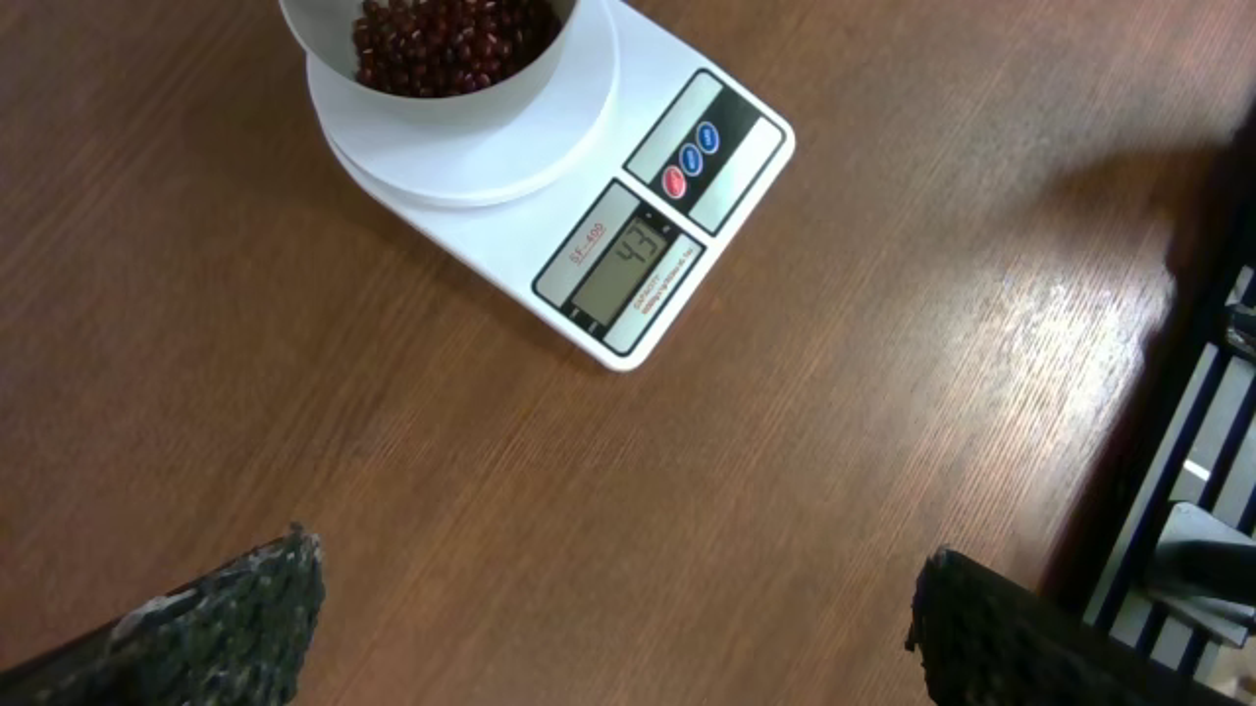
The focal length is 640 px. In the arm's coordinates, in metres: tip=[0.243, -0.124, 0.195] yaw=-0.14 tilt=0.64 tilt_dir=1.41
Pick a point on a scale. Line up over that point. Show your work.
Scale: at (585, 197)
Going straight down, the gripper lands at: (620, 509)
Gap right in the picture: about -0.018 m
Gap up in the picture: about 0.144 m
Picture right, in the arm's axes = (cos(yaw), sin(yaw)) = (cos(-0.14), sin(-0.14)) = (0.990, -0.140)
Picture up, in the arm's axes = (-sin(yaw), cos(yaw)) = (0.140, 0.990)
Move = gap right * picture right + gap up * picture up = -0.018 * (0.990, -0.140) + 0.144 * (0.140, 0.990) = (0.002, 0.145) m
Target = tip + move = (0.243, -0.124) + (0.002, 0.145) = (0.245, 0.021) m
Distance to move = sqrt(0.002^2 + 0.145^2) = 0.145 m
Lined up before the move (within 0.02 m)? 0.145 >= 0.02, so no
